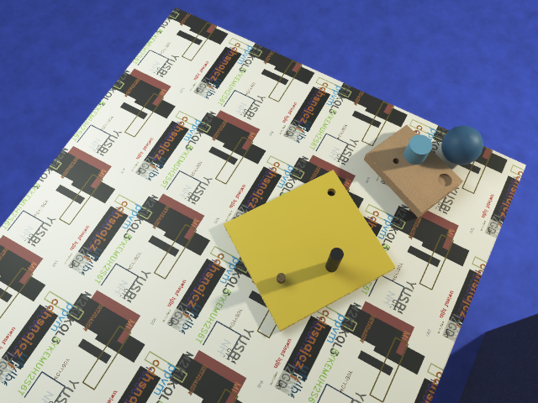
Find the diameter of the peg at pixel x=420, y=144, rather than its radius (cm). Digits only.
3.2
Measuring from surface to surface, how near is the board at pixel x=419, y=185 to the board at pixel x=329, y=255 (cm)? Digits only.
5.2
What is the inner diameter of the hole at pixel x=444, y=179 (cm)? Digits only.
2.0
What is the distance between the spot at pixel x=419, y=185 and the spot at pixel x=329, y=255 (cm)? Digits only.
16.7
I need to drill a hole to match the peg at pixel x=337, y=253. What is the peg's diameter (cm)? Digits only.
1.6
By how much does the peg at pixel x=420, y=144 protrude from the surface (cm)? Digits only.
3.2
